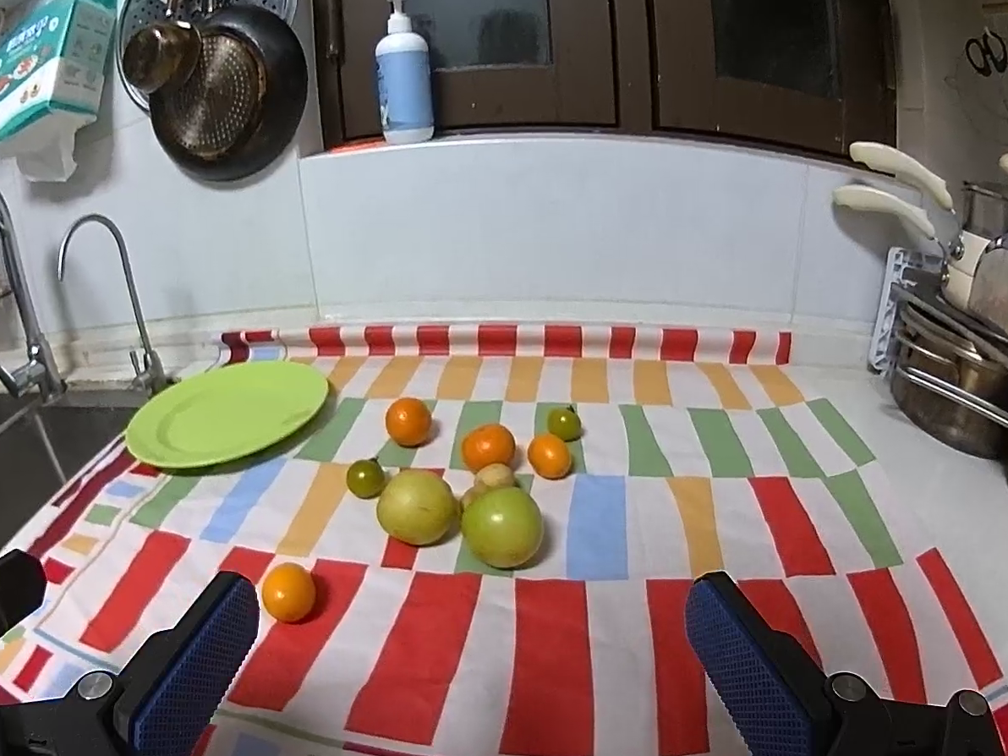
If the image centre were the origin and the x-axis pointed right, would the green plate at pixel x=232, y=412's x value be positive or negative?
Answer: negative
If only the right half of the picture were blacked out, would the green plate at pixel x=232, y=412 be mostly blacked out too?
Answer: no
